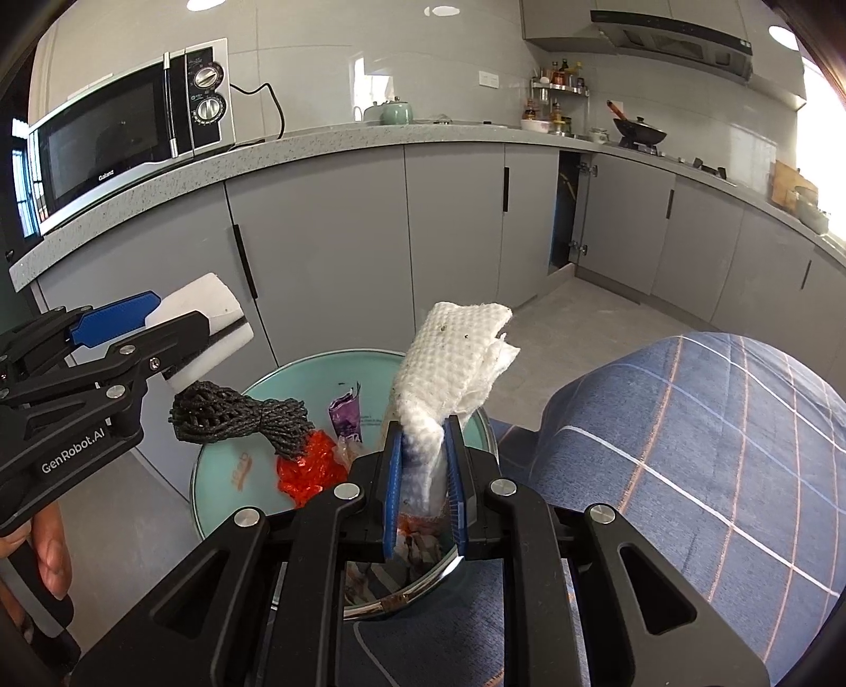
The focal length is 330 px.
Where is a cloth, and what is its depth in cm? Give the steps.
Location: (453, 361)
Edge pixels: (394, 380), (469, 416)
Apparent size = √((469 - 394)² + (416 - 380)²) = 83 px
Real size ≈ 3.3 cm
Distance = focal length × real size / apparent size = 330 × 3.3 / 83 = 13.1 cm
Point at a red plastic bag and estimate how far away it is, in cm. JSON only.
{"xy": [315, 471], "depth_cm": 26.6}
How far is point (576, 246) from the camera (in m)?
1.614
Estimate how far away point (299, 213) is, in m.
0.549
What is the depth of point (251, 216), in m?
0.490
